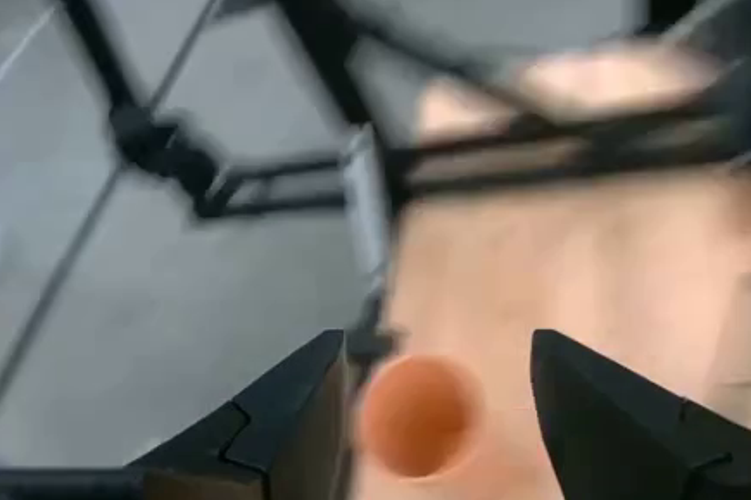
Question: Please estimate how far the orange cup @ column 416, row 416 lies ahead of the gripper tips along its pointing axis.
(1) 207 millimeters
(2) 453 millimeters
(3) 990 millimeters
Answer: (1) 207 millimeters

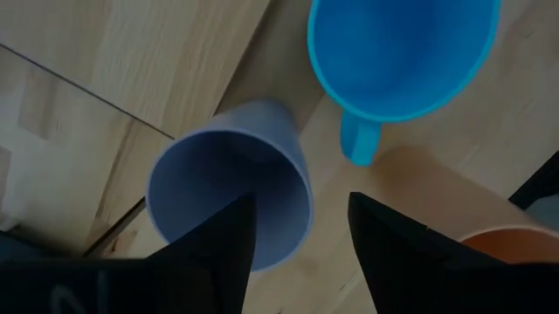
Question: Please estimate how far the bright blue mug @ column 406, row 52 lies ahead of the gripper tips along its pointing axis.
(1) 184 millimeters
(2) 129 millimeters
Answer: (2) 129 millimeters

